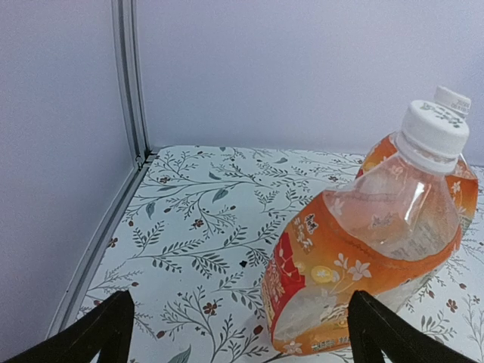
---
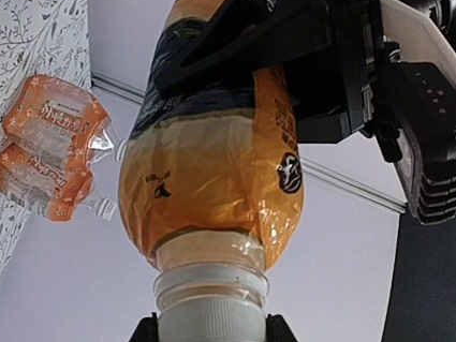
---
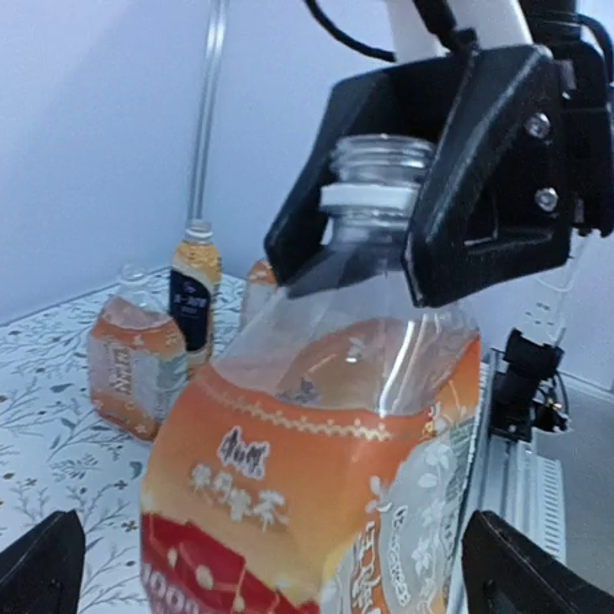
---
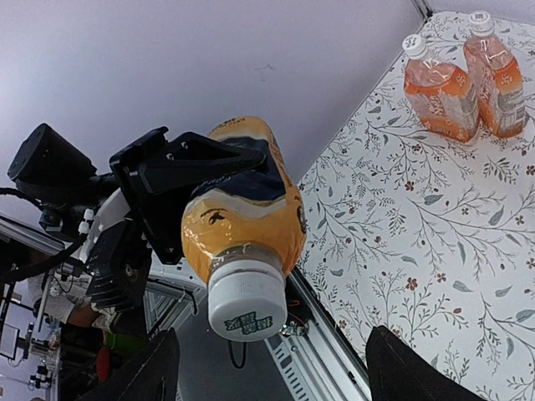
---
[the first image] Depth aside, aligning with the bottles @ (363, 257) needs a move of fifty-four millimetres right and eleven millimetres up.
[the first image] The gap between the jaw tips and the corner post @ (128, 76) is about four hundred seventeen millimetres.
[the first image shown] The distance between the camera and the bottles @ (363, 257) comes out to one hundred two millimetres.
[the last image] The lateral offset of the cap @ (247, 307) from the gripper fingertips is nine millimetres left.
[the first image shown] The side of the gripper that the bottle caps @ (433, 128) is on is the right.
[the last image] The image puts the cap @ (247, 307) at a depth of ninety-six millimetres.
